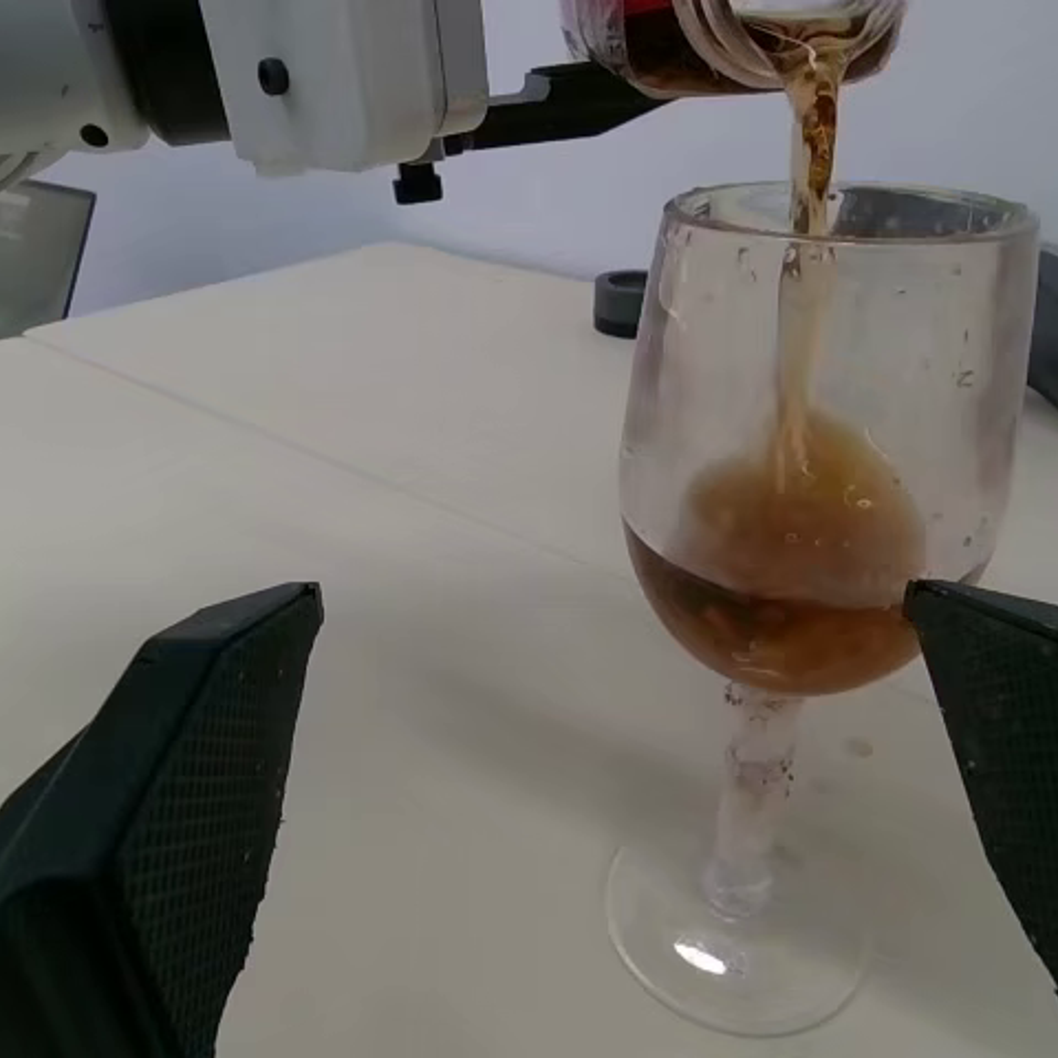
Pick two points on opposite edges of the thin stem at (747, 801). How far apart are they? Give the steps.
Actual size ≈ 1.5 cm
Opposite edges: (722, 799), (783, 806)
Size in pixels = √((783 - 722)² + (806 - 799)²) = 61 px
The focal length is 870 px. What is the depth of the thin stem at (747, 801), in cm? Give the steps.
Distance from the camera = focal length · actual size / size in pixels = 870 · 1.5 / 61 = 21.4 cm
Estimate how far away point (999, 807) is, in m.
0.09
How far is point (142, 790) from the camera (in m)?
0.06
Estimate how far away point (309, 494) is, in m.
0.44
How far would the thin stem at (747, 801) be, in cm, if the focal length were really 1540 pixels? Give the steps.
Distance from the camera = focal length · actual size / size in pixels = 1540 · 1.5 / 61 = 37.9 cm
